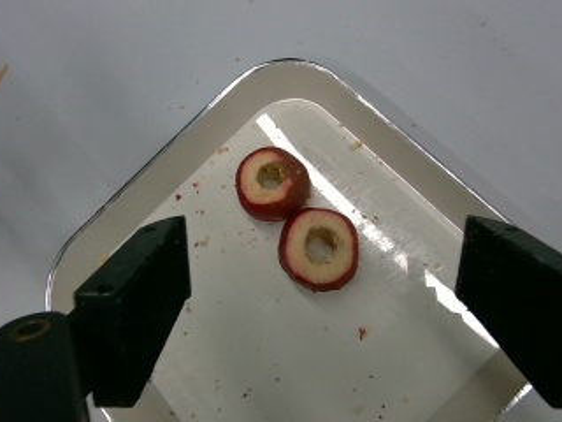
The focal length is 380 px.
What distance separates the tray floor at (269, 350) from the camera (centimetres)? Roughly is fine. Leave out the unit.
=> 15
Roughly how far is the spot at (162, 109) from the tray floor at (269, 350) in the actual scene (centimetres)? Roughly is fine. Leave out the unit.
=> 12
Say the depth of the spot at (392, 130). Measure in centimetres. Roughly is fine. Leave out the unit.
=> 14
